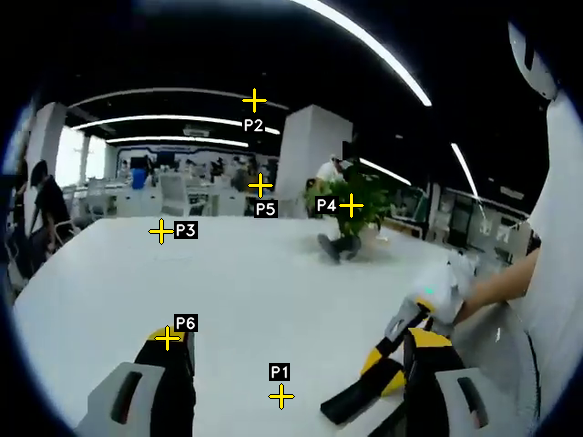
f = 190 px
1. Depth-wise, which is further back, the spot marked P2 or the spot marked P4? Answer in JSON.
{"result": "spot marked P2"}
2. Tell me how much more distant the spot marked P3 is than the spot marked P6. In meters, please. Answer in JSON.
{"result_m": 0.58}
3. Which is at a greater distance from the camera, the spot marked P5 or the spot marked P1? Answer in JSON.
{"result": "spot marked P5"}
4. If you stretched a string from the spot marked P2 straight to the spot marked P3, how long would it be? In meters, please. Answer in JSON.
{"result_m": 3.32}
